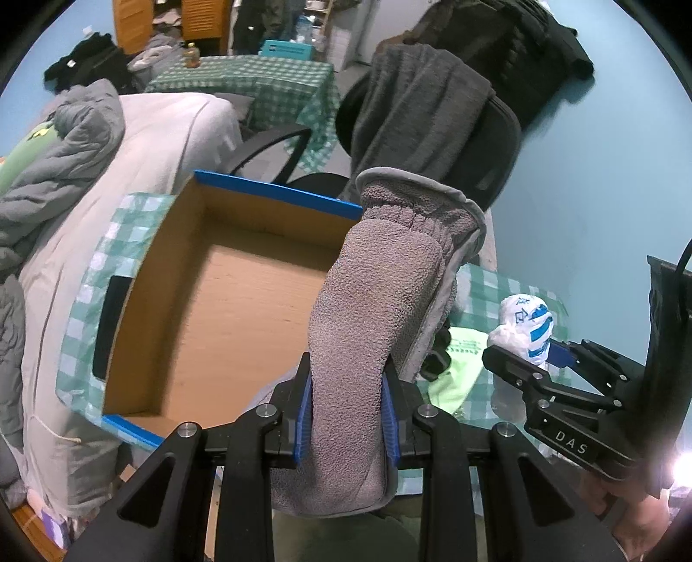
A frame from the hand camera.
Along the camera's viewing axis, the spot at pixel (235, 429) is 0.07 meters out.
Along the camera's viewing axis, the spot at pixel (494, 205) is 0.92 meters out.
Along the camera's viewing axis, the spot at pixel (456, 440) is 0.06 meters out.
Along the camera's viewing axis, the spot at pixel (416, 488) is 0.30 meters out.
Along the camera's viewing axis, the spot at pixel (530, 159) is 0.69 meters out.
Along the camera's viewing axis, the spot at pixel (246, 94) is 1.09 meters out.
